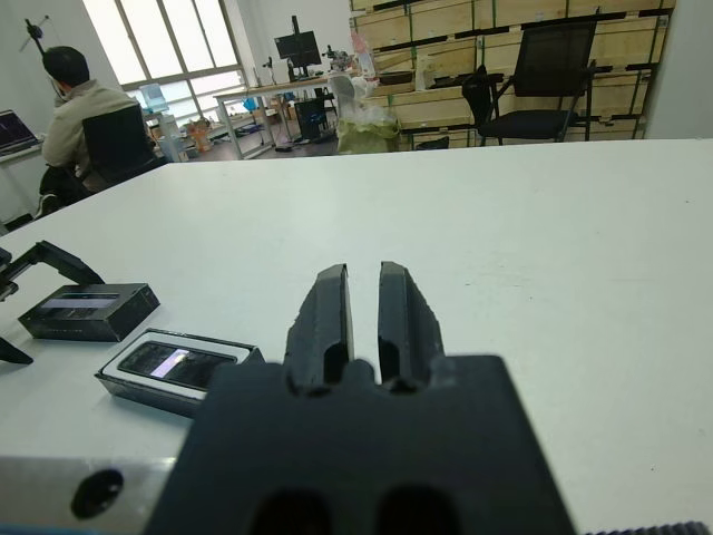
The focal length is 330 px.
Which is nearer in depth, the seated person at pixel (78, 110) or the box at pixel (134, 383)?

The box.

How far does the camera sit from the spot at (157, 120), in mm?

Around 3495mm.

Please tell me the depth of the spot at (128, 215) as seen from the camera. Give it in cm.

Around 59.4cm.

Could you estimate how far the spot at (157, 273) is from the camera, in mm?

Around 384mm.

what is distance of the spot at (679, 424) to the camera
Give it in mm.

Around 159mm.

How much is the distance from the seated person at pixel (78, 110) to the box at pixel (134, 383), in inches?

Around 85.2in.

